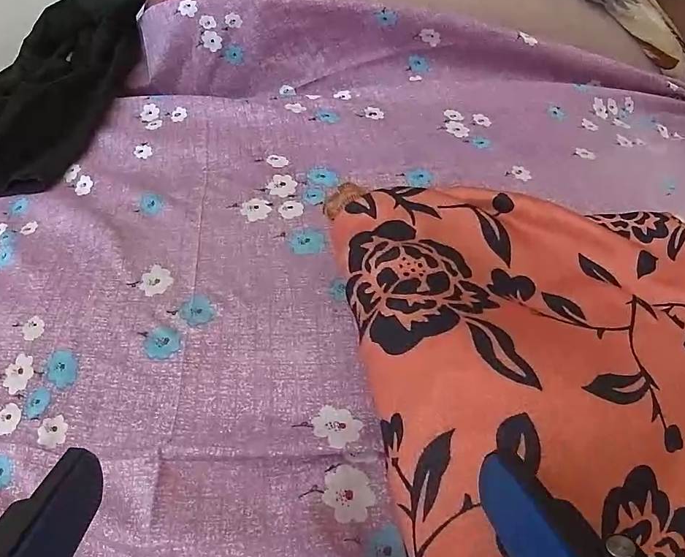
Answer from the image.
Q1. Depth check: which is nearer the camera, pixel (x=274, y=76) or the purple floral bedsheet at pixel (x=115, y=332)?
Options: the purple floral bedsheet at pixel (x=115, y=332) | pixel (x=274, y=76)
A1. the purple floral bedsheet at pixel (x=115, y=332)

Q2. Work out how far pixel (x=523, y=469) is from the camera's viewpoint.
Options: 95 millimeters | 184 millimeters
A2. 95 millimeters

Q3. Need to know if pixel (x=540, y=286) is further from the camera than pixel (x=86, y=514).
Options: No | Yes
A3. Yes

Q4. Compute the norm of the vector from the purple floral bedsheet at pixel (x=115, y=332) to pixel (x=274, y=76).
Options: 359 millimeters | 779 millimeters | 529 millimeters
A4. 359 millimeters

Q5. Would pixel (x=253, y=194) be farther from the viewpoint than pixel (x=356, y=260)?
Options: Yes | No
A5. Yes

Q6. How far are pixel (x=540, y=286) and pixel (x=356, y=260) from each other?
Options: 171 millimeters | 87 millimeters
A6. 87 millimeters

